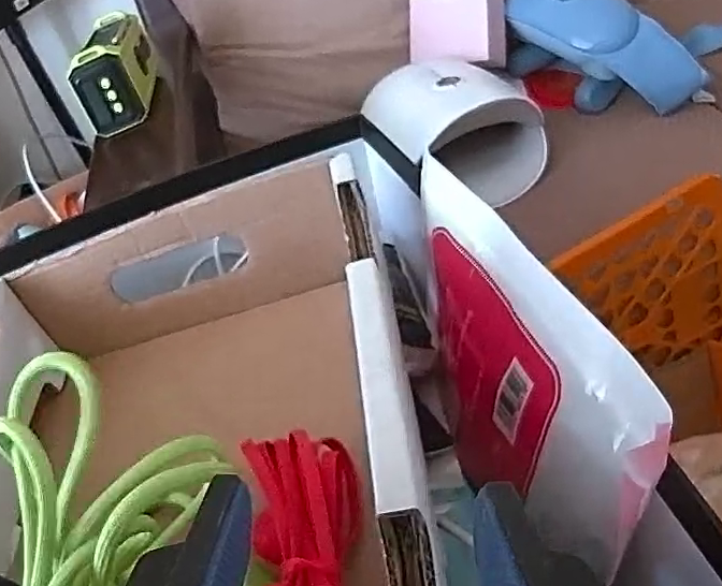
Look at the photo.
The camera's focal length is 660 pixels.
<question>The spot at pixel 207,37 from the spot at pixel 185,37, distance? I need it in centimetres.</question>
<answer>Roughly 4.4 cm.</answer>
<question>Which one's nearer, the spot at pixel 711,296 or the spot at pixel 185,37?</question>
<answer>The spot at pixel 711,296.</answer>
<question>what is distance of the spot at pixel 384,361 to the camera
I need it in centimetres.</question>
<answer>Roughly 16.7 cm.</answer>
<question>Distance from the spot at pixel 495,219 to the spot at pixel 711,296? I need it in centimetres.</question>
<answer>Roughly 46.1 cm.</answer>
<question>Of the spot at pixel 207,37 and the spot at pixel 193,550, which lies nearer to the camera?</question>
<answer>The spot at pixel 193,550.</answer>
